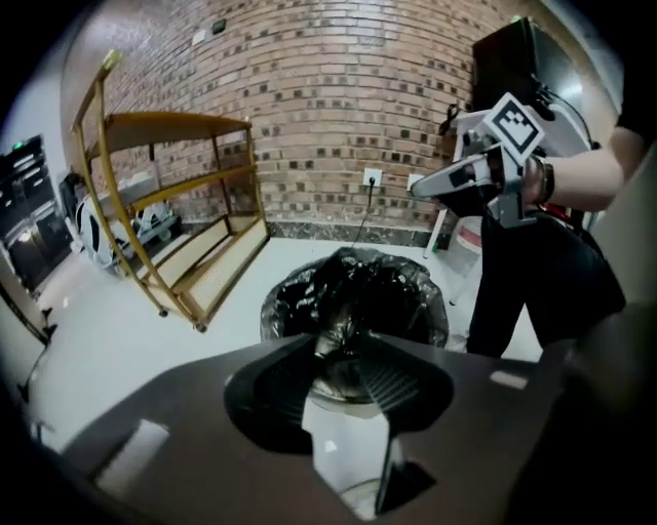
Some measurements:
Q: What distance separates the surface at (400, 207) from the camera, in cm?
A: About 82.3 cm
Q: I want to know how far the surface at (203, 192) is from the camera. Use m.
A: About 0.826 m
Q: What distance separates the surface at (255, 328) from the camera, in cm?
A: About 47.1 cm
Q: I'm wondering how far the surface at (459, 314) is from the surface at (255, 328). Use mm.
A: About 827 mm
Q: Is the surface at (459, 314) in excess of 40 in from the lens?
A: No
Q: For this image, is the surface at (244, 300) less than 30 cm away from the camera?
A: No
